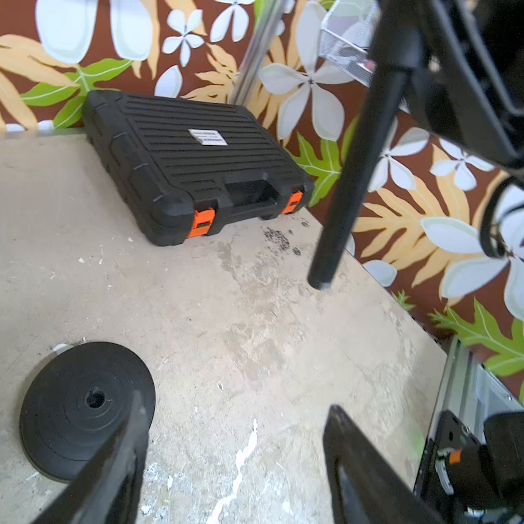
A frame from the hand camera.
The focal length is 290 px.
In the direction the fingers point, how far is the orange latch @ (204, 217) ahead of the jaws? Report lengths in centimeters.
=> ~34.0 cm
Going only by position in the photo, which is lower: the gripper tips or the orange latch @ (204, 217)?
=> The gripper tips
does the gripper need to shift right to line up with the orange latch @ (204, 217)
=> No
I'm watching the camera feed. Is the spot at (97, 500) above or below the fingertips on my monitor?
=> Below
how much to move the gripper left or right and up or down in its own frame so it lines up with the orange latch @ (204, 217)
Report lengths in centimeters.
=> 5.2 cm left and 5.4 cm down
